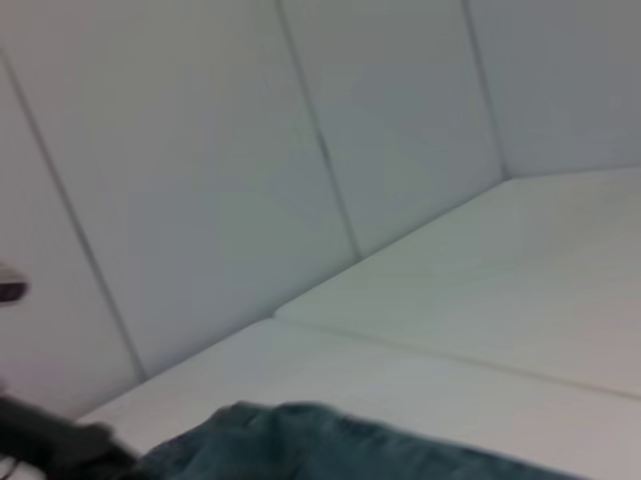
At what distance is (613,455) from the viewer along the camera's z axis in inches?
15.15

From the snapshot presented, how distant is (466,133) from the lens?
105.0 centimetres

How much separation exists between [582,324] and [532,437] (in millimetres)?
166

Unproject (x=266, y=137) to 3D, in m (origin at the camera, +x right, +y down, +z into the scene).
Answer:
(-0.085, -0.146, 0.849)

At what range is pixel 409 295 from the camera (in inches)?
30.54

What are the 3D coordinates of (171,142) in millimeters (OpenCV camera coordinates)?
(-199, -127, 779)

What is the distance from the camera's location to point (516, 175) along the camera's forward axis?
43.27 inches

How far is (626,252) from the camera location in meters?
0.67

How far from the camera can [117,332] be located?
2.539ft

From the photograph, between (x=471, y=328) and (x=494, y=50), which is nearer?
(x=471, y=328)

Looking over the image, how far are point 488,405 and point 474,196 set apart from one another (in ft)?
2.15

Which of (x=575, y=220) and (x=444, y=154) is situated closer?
(x=575, y=220)

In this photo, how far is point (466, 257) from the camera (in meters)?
0.84

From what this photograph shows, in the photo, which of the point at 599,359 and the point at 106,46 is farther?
the point at 106,46

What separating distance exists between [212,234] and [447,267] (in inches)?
12.70

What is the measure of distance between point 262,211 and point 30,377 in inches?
14.07

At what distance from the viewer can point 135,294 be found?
779 mm
